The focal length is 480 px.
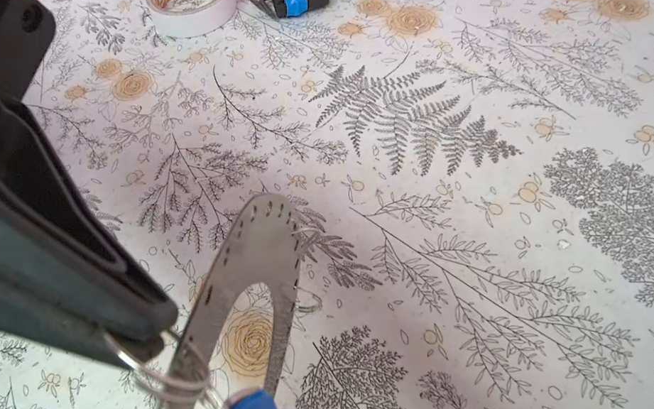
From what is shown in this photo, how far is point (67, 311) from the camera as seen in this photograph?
2.95 inches

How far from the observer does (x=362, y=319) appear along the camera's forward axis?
0.962 ft

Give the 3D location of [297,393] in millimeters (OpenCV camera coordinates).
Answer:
(-18, 96, 269)

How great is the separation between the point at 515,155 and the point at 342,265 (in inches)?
5.76

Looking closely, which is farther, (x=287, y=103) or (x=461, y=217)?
(x=287, y=103)

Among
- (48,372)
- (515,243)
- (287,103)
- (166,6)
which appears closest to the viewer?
(48,372)

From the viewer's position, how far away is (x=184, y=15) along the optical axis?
432 mm

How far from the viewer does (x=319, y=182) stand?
0.350 m

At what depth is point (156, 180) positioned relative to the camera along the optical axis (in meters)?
0.352

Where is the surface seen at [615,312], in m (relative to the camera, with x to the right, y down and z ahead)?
(0.153, 0.054, 0.299)

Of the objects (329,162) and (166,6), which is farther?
(166,6)

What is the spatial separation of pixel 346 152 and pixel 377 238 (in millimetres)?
74

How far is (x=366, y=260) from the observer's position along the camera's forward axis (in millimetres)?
315

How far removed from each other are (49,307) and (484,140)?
34.0 centimetres

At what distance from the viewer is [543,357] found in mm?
284

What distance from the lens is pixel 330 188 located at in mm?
347

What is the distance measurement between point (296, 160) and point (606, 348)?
210 millimetres

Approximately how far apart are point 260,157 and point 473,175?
15.1 centimetres

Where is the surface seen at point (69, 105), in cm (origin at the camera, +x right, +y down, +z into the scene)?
(-23.6, -8.5, 40.0)

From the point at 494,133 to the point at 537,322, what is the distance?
0.135 meters

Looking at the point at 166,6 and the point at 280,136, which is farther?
the point at 166,6

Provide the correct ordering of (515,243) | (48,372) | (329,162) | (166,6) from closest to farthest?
(48,372), (515,243), (329,162), (166,6)

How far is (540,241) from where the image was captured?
32.4cm
